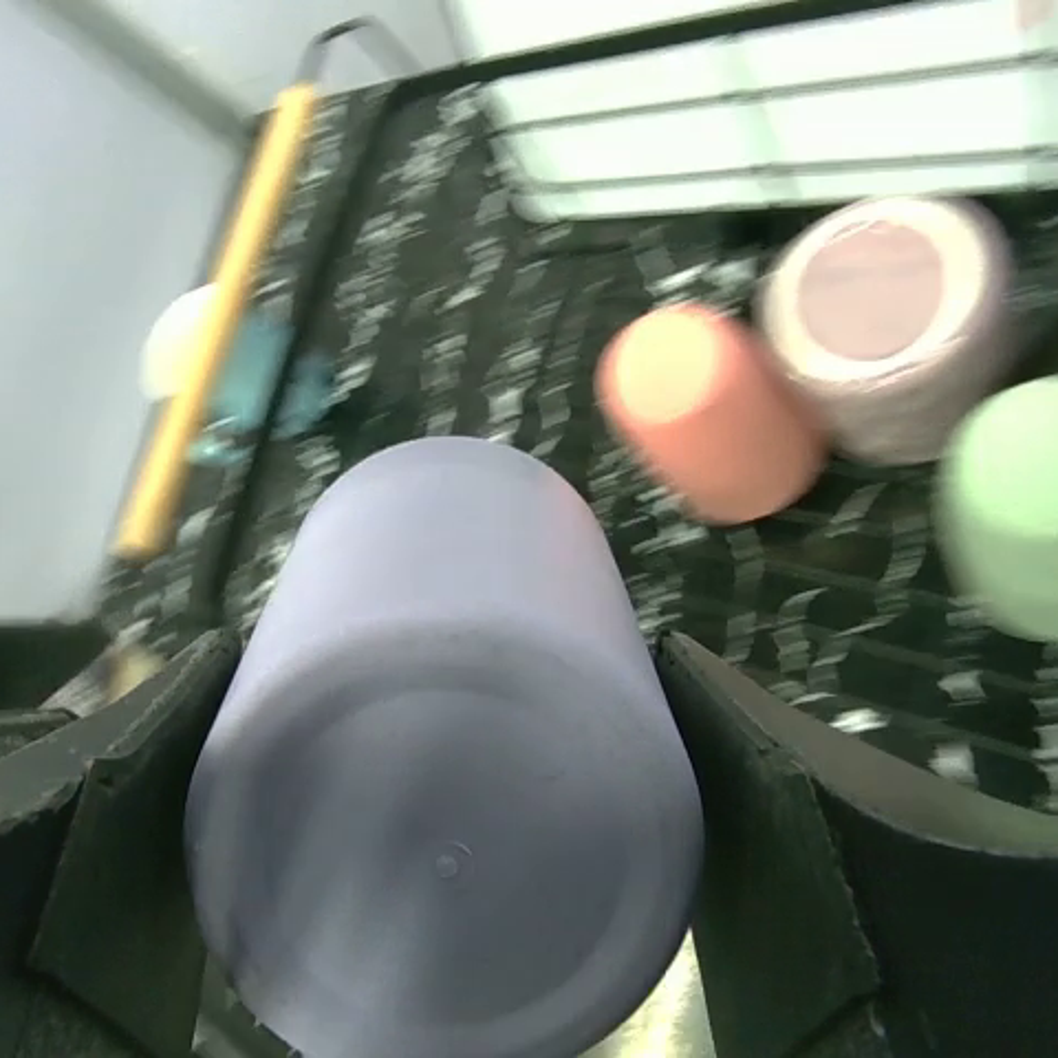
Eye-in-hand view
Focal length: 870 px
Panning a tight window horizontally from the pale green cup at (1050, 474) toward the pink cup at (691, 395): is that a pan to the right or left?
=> Left.
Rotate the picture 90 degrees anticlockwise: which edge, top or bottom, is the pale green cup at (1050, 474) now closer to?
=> Top.
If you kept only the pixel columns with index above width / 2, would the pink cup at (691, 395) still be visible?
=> Yes.
